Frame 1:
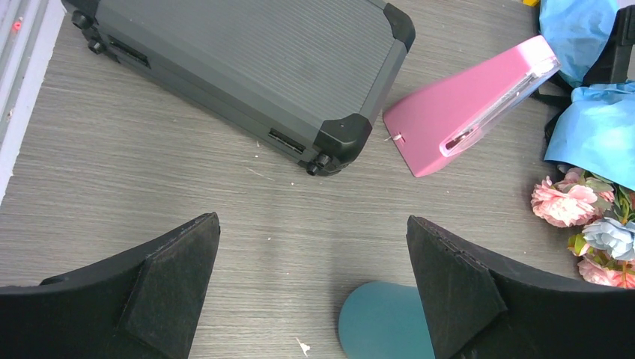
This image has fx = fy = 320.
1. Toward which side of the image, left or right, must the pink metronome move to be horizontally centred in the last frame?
left
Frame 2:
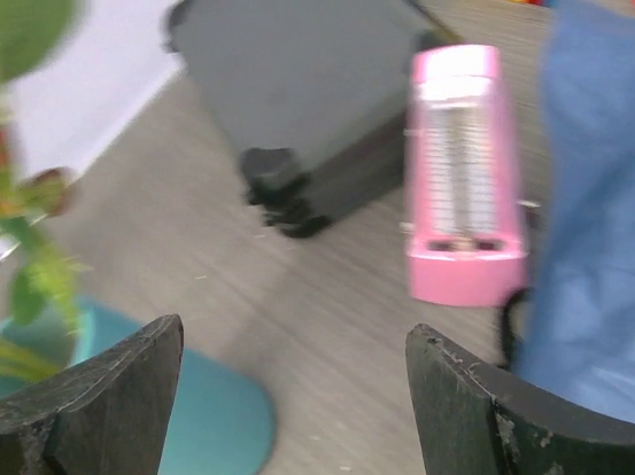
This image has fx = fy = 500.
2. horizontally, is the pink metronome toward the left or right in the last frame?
right
